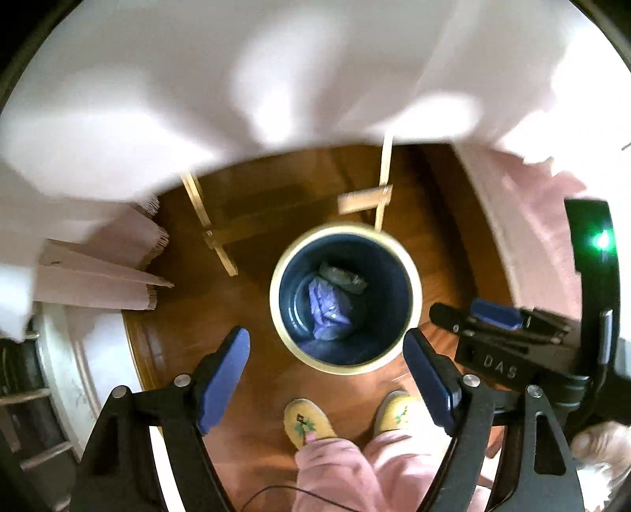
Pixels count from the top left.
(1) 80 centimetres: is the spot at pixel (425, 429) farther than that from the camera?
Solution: No.
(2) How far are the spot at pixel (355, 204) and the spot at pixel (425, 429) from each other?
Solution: 59.6 centimetres.
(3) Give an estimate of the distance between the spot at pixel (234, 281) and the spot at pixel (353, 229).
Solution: 36.0 centimetres.
